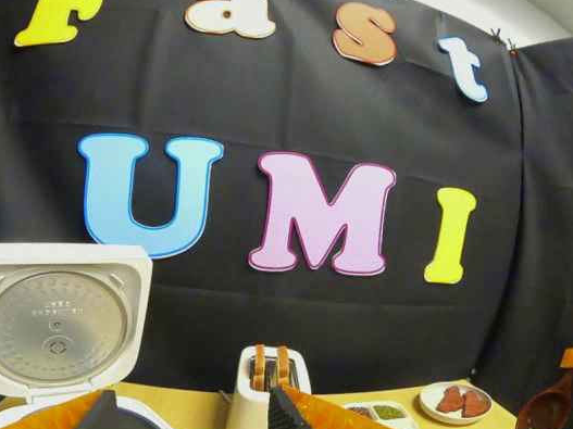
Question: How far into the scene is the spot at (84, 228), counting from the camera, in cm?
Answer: 68.7 centimeters

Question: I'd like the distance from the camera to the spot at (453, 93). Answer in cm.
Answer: 91.8 centimeters

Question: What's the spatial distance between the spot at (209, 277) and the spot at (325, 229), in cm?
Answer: 30.2 centimeters

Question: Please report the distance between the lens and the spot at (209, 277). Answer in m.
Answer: 0.766 meters

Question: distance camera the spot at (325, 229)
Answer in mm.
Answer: 830 millimeters

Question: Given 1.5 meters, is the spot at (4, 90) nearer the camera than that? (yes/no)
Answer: Yes

